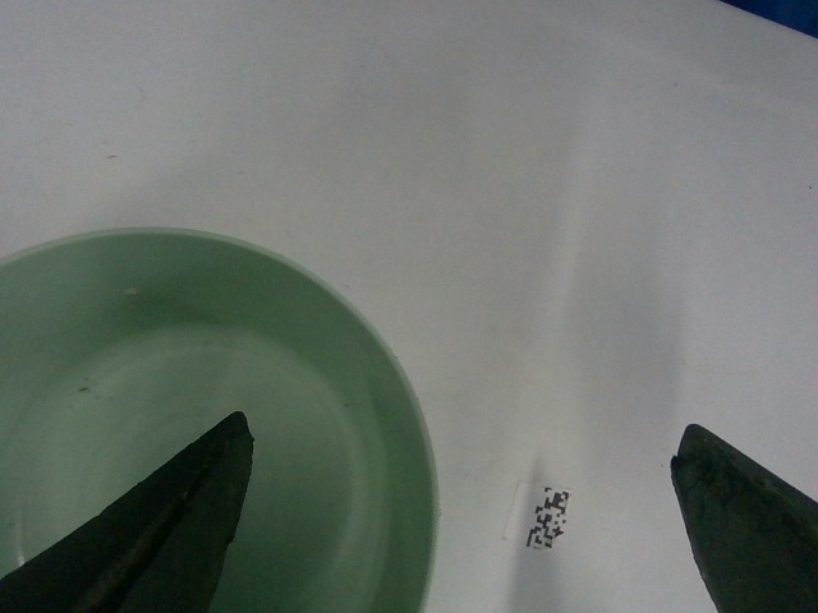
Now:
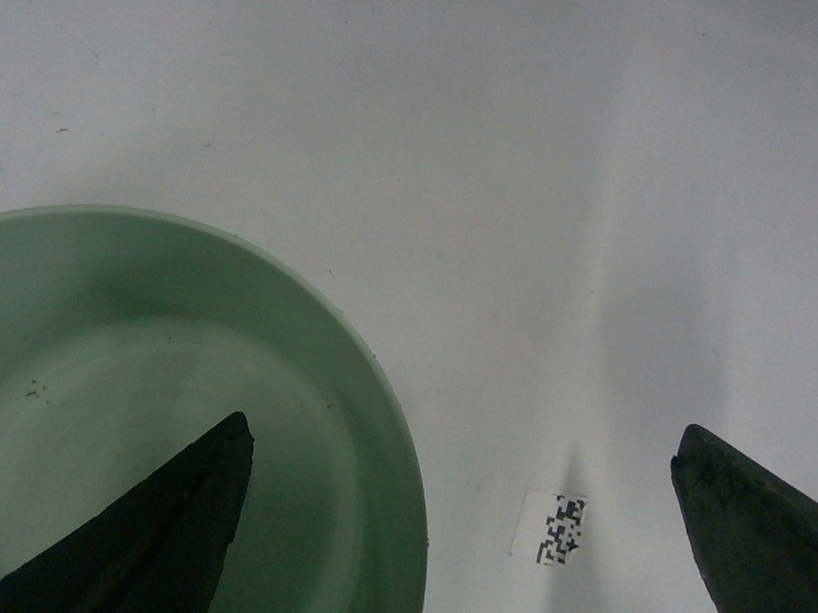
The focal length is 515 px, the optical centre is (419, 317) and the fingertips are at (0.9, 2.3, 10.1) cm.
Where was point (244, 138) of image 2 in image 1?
[272, 165]
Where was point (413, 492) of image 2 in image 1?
[428, 481]
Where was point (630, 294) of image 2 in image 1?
[601, 299]
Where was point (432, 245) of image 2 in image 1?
[434, 259]
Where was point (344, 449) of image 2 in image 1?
[359, 443]
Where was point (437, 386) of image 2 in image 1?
[440, 387]
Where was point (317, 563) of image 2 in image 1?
[334, 546]
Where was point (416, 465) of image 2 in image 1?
[431, 456]
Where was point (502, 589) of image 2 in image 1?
[497, 569]
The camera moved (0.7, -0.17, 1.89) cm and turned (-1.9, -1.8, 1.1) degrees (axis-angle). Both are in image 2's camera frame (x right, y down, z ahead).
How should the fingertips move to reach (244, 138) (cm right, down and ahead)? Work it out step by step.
Match in image 1: (272, 165)
Lens distortion: small
Corrected for the turn = (272, 165) rotated by (1.9, 1.8, -1.1) degrees = (285, 150)
Disparity in x = 285 - 244 = 41 px
Pixels from centre = 285 - 419 = -134 px
Depth = (focal length · move right - pixels from centre · move ahead) / disparity = (515 · 0.7 - (-134) · 1.89) / 41 = (360.5 - (-253.26)) / 41 = 613.76 / 41 = 15.0 cm
Right of the camera = (x - centre x) · depth / focal length = (244 - 419) · 15.0 / 515 = -5.1 cm
Down from the camera = (y - centre y) · depth / focal length = (138 - 317) · 15.0 / 515 = -5.2 cm
Offset = (right, down, depth) - fingertips = (-5.1, -5.2, 15.0) - (0.9, 2.3, 10.1) = (-6.0, -7.5, 4.9) cm
Between the fingers? no
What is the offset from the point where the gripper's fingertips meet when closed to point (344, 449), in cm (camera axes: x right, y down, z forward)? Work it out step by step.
Match in image 1: (359, 443)
Lens distortion: small
Corrected for the turn = (359, 443) rotated by (1.9, 1.8, -1.1) degrees = (378, 426)
Disparity in x = 378 - 344 = 34 px
Pixels from centre = 378 - 419 = -41 px
Depth = (focal length · move right - pixels from centre · move ahead) / disparity = (515 · 0.7 - (-41) · 1.89) / 34 = (360.5 - (-77.49)) / 34 = 437.99 / 34 = 12.9 cm
Right of the camera = (x - centre x) · depth / focal length = (344 - 419) · 12.9 / 515 = -1.9 cm
Down from the camera = (y - centre y) · depth / focal length = (449 - 317) · 12.9 / 515 = 3.3 cm
Offset = (right, down, depth) - fingertips = (-1.9, 3.3, 12.9) - (0.9, 2.3, 10.1) = (-2.8, 1.0, 2.8) cm
Between the fingers? no
